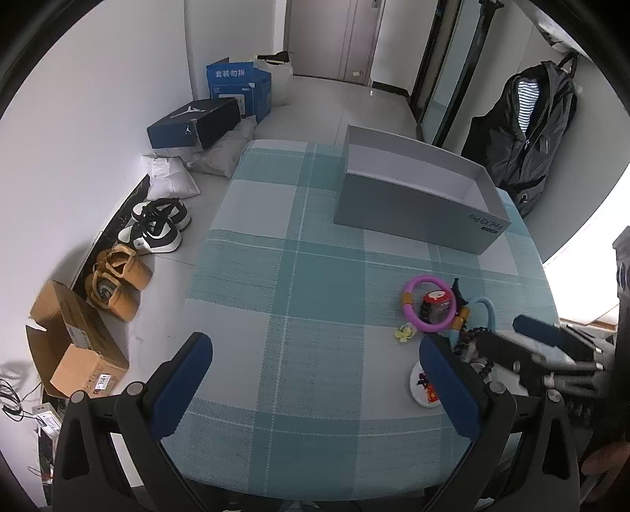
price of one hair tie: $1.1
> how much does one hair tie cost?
$1.1
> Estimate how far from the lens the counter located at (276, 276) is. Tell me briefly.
0.20 metres.
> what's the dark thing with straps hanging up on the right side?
a backpack
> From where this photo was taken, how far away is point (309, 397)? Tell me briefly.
Roughly 0.15 metres from the viewpoint.
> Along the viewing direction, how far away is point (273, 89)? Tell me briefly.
Somewhere near 1.15 metres.
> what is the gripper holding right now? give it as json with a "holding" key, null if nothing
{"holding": null}
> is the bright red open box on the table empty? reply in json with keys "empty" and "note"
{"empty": true, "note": "the open box on the table is grey, not bright red"}
